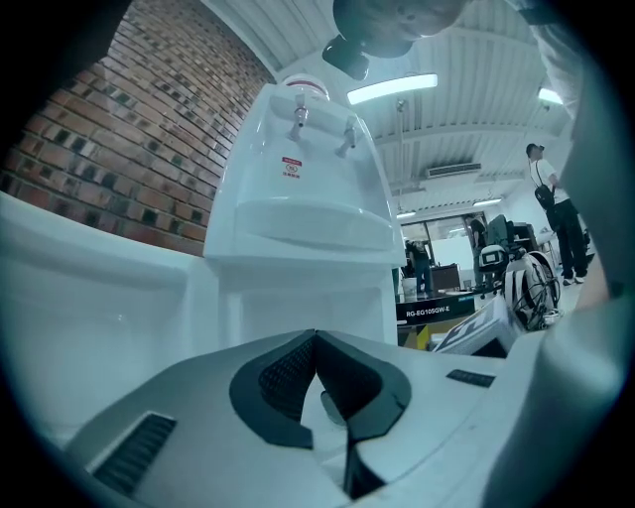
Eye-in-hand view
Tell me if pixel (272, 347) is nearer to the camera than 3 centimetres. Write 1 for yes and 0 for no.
0
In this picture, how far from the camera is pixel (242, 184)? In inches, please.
It's about 6.2 inches away.
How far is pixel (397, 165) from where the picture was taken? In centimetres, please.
That's 276.2 centimetres.
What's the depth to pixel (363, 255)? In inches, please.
Its depth is about 7.7 inches.
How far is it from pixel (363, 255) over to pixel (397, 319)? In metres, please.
Close to 0.405 metres.
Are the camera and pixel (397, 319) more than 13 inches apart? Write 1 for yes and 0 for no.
1
